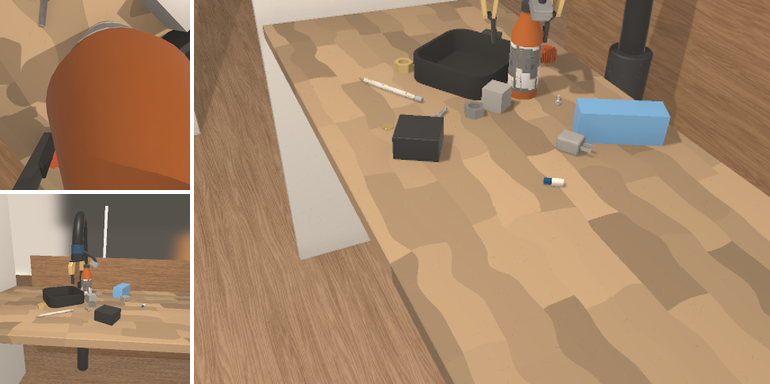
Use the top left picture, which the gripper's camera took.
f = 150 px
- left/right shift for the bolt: Left by 5.9 cm.
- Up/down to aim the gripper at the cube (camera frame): Up.
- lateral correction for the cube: Right by 5.1 cm.
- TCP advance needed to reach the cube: 3.6 cm.
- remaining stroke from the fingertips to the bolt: 7.0 cm.
